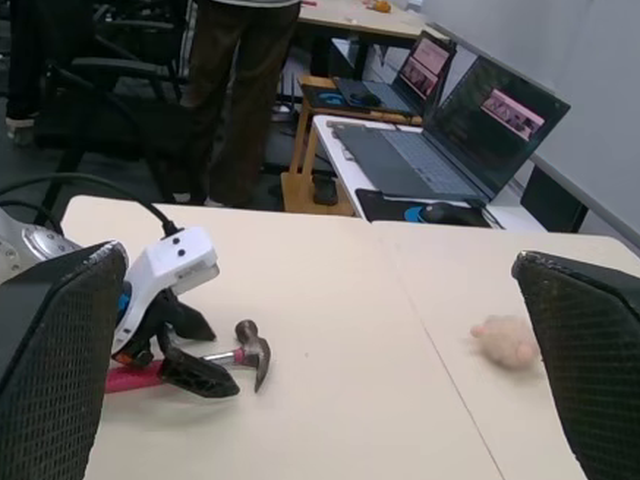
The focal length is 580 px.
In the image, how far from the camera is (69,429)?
7.5 centimetres

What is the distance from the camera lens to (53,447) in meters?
0.070

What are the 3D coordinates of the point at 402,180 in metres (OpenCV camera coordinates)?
(0.161, -0.117, 1.145)

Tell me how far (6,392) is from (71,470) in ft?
0.074

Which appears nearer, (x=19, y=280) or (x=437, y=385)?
(x=19, y=280)

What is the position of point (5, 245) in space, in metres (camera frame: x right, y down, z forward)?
(-0.193, 0.004, 0.335)

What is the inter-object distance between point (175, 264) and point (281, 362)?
15.8 centimetres

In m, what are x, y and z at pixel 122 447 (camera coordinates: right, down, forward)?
(-0.143, 0.150, 0.403)

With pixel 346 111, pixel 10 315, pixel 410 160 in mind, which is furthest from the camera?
pixel 346 111

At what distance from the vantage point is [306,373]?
19.97 inches

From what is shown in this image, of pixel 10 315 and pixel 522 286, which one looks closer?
pixel 10 315

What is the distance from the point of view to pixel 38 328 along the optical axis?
0.219 ft

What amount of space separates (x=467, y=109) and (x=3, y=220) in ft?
3.611

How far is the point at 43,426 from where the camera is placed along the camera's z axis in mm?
67

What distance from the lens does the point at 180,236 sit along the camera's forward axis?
42.9cm

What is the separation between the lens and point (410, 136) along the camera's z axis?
4.488 feet

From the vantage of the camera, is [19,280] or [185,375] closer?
[19,280]

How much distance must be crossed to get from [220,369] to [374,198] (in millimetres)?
668

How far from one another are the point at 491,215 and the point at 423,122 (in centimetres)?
50.6

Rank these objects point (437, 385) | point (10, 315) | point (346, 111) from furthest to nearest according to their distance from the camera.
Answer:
1. point (346, 111)
2. point (437, 385)
3. point (10, 315)

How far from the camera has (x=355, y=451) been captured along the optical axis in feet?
1.468

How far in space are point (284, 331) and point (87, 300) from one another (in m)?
0.472

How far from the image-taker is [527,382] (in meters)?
0.561
